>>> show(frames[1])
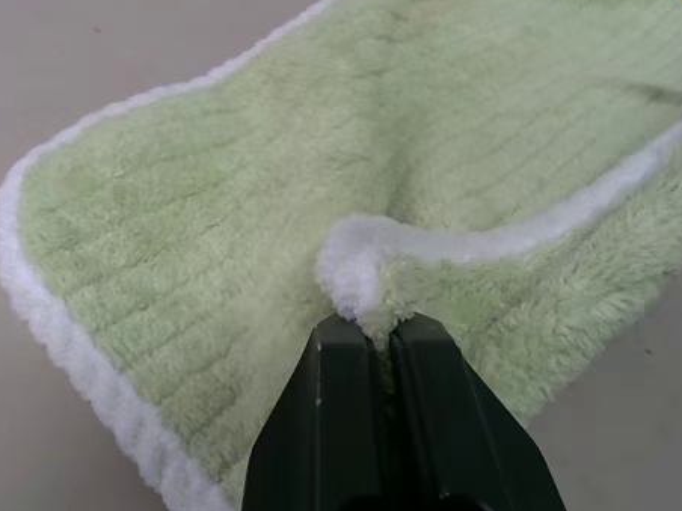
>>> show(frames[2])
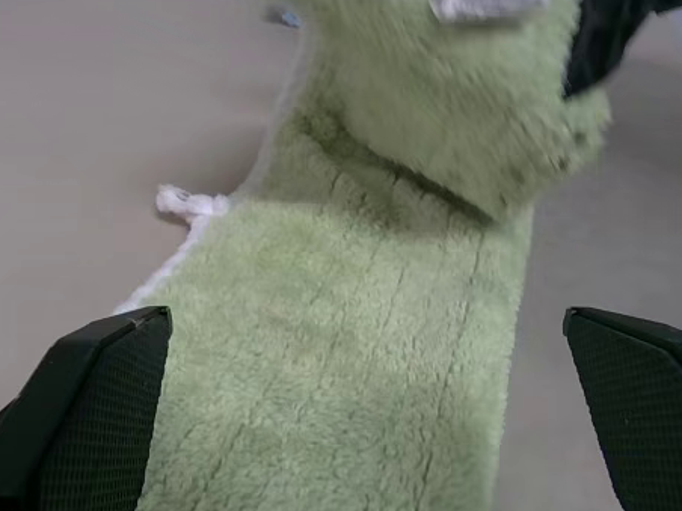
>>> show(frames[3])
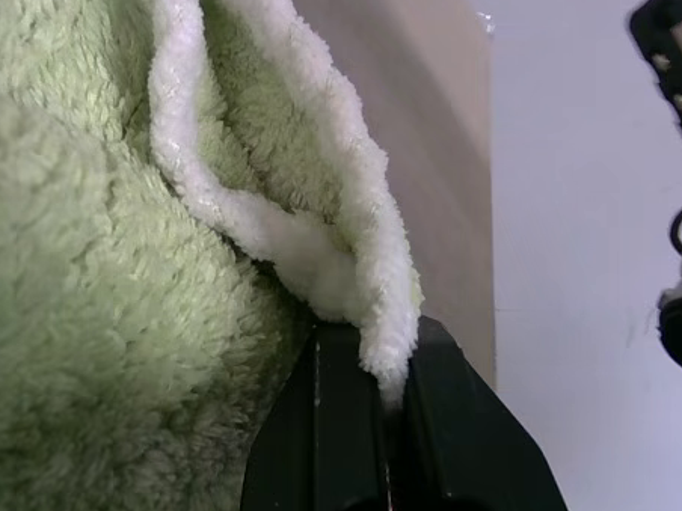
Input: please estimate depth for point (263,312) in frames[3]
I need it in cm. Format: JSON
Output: {"estimate_cm": 9.1}
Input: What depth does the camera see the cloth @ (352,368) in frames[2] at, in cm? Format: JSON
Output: {"estimate_cm": 15.7}
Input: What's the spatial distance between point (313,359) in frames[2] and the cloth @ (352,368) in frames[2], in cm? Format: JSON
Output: {"estimate_cm": 1.1}
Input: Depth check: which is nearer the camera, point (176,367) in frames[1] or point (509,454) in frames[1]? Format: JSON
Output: {"estimate": "point (509,454) in frames[1]"}
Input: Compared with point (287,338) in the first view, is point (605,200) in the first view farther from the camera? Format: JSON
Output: {"estimate": true}
